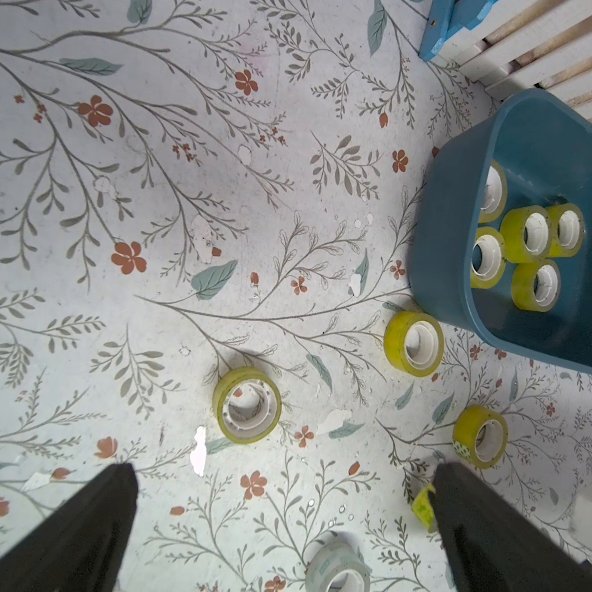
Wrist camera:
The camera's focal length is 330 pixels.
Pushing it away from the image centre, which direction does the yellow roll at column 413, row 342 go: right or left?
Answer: Right.
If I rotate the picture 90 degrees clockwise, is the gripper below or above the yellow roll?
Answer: Above.
